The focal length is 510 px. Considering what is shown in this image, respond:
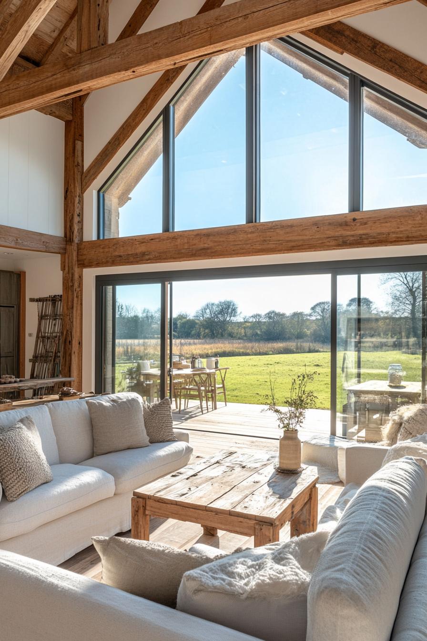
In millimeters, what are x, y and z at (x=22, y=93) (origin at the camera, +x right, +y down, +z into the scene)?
(-1603, -1907, 4242)

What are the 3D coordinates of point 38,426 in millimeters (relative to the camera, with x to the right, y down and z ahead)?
(-1178, 710, 3396)

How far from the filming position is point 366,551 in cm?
113

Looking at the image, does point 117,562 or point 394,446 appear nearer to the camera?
point 117,562

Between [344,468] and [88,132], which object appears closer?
[344,468]

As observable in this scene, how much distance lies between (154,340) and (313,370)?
20.8 ft

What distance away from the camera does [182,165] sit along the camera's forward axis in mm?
6836

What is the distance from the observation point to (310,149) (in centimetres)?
598

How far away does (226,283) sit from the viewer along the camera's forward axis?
40.8 feet

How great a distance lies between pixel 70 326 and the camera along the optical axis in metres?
7.37

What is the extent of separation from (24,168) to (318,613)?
7171 mm

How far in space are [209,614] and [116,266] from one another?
20.6ft

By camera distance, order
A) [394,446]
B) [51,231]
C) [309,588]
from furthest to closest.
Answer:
[51,231] > [394,446] > [309,588]

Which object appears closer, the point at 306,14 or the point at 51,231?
the point at 306,14

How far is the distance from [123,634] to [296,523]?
216 centimetres

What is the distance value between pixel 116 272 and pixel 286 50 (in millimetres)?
3601

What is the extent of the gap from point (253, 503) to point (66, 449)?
5.17 ft

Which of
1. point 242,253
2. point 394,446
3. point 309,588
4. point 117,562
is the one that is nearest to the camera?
point 309,588

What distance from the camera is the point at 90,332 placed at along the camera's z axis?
739 cm

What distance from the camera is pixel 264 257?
606cm

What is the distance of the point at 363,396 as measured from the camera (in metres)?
5.52

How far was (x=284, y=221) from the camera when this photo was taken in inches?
231

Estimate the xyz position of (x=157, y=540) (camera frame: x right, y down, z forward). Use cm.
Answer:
(-37, 144, 330)
